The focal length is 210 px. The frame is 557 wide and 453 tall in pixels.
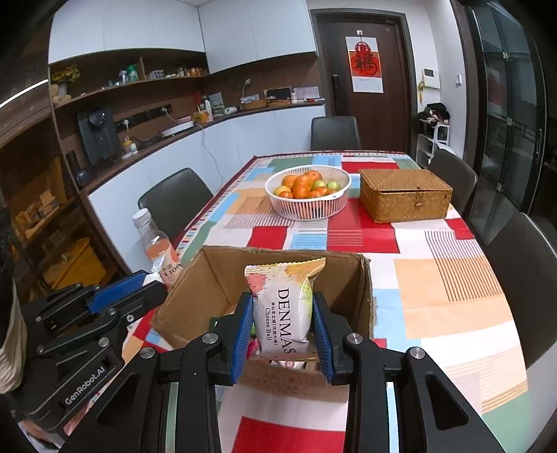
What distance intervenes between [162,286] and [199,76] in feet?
7.228

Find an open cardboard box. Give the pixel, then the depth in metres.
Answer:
(195, 289), 0.285 metres

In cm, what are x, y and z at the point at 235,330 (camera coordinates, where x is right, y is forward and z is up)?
(-2.0, 8.4, -3.8)

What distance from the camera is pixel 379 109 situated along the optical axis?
182.0cm

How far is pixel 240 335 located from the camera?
0.269ft

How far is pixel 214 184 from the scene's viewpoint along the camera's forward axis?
1.609 metres

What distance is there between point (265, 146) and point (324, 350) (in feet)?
6.751

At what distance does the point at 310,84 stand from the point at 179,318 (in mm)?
2187

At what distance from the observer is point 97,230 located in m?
0.764

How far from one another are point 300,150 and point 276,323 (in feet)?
6.477

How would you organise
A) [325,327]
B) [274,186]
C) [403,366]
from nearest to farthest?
[403,366] → [325,327] → [274,186]

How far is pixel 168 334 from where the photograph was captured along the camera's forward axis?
186 mm

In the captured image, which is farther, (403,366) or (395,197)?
(395,197)

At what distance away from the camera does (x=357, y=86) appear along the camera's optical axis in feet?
5.620

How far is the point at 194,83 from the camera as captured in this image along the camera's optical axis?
5.508 ft

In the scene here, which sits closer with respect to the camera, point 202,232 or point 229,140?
point 202,232

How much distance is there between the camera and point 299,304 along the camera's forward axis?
0.340ft

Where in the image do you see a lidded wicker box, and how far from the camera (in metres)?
(405,198), 0.464 metres

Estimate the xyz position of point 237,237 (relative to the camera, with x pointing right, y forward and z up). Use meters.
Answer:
(-0.117, 0.563, 0.008)
